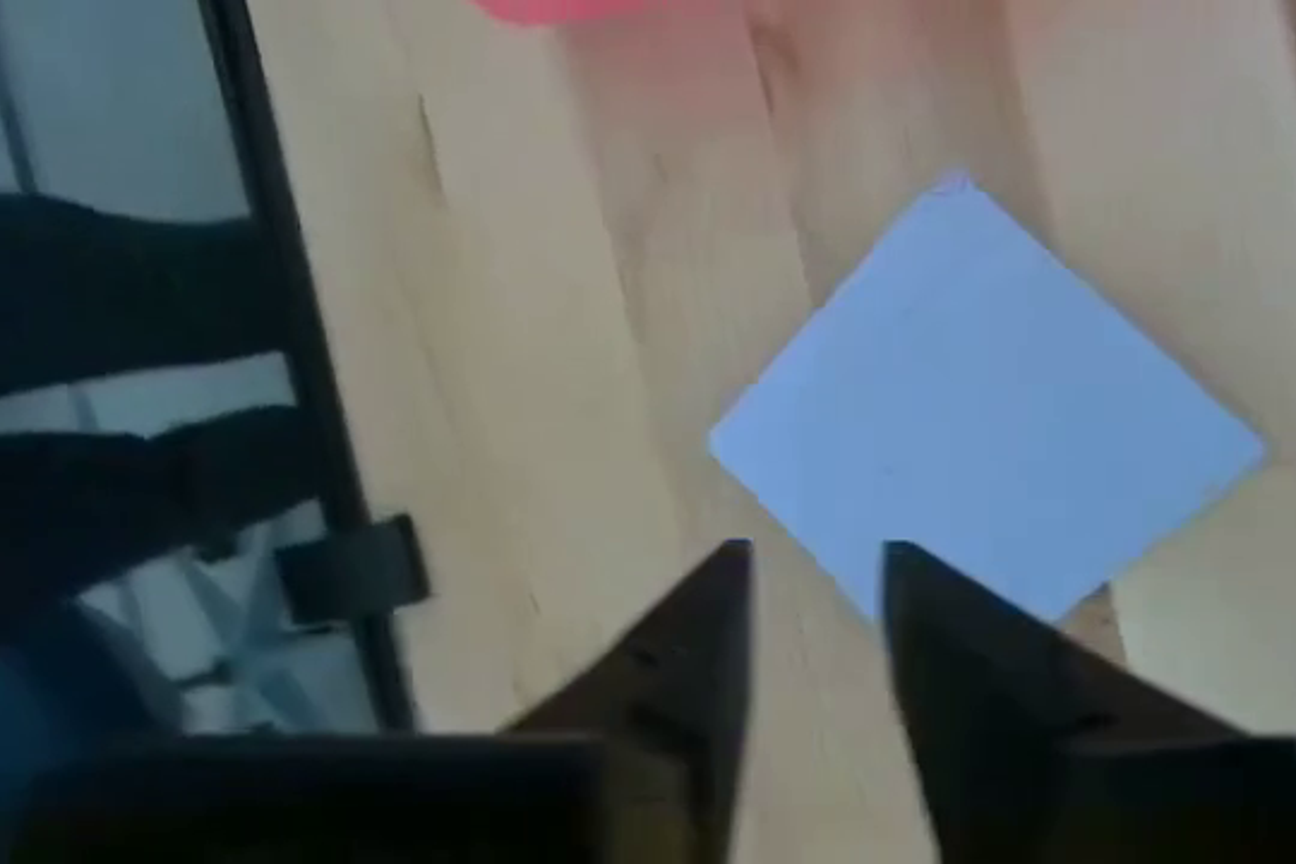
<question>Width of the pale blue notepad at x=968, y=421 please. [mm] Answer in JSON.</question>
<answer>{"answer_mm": 78}</answer>
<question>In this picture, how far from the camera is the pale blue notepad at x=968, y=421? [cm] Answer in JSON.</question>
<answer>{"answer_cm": 15.6}</answer>
